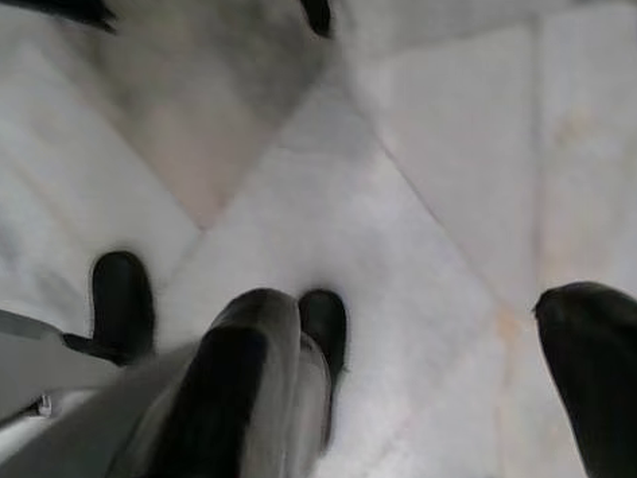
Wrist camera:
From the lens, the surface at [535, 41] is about 62.1 centimeters away.
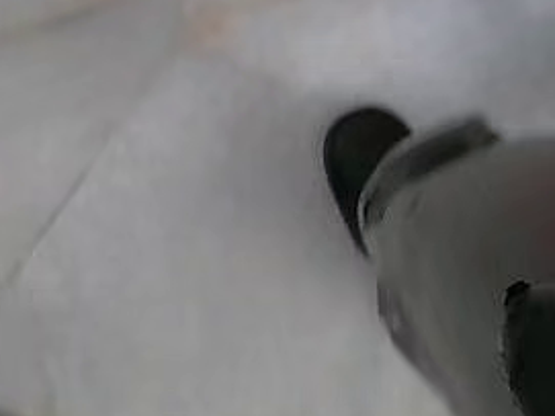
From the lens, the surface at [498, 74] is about 60.9 centimeters away.
